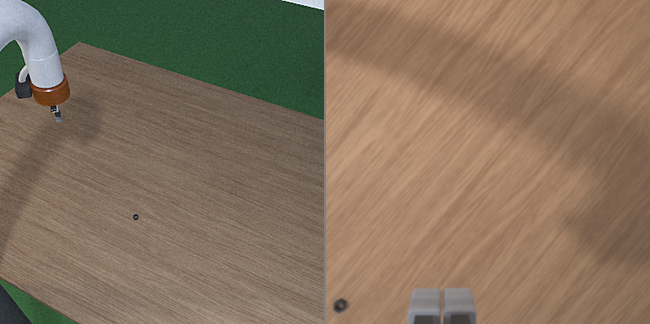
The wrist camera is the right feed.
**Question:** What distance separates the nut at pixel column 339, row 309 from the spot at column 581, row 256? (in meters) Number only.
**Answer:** 0.369

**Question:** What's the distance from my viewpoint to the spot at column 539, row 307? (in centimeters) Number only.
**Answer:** 42.5

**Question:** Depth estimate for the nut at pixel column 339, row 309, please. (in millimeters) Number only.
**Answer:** 358

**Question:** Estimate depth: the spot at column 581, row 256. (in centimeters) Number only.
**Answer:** 43.6

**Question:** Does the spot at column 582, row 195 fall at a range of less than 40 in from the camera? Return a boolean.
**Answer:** True

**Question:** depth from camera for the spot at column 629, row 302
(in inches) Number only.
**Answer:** 17.9

